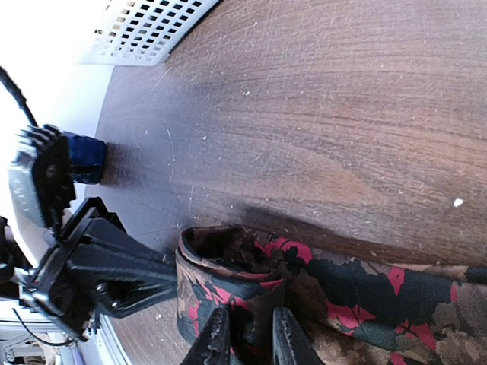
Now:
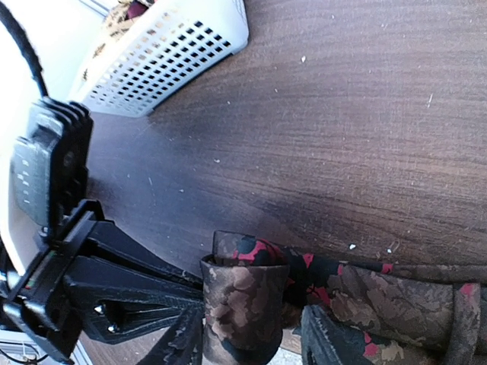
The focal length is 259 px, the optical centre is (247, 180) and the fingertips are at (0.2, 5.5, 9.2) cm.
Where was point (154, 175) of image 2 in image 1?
[172, 125]
